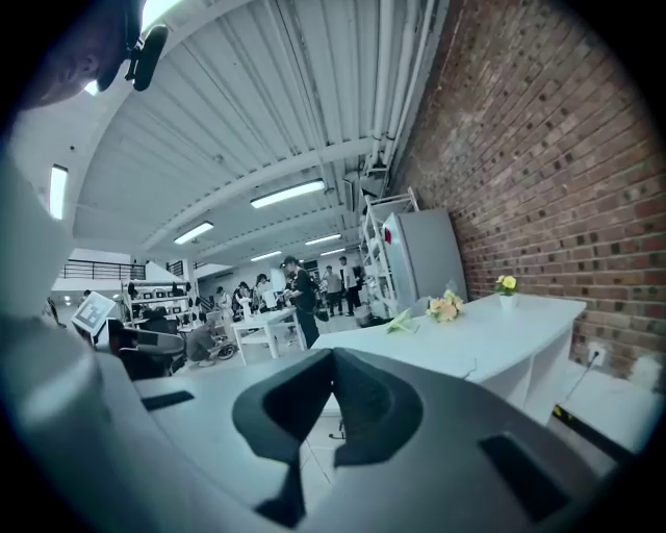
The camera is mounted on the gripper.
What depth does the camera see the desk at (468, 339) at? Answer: 0.44 m.
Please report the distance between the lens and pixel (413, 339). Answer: 0.60 m.
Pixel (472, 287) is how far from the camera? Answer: 1.17 m.
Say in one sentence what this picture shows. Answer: A wide-angle view past dark gripper jaws shows a large workshop-like room with a white table holding flowers, a brick wall on the right and people in the background.
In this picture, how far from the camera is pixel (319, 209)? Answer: 3.93 m.
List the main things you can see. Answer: Gripper jaws, white tables, flowers, brick wall, people, shelves, ceiling lights
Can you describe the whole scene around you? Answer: I'm in a big indoor space with a ribbed white ceiling, strip lights and a brick wall on the right. Near my gripper is a white table with a bunch of flowers and yellow flowers in a white pot, and a tall grey cabinet-like object stands behind it. Further back, several people are standing around near another white table and some shelves.
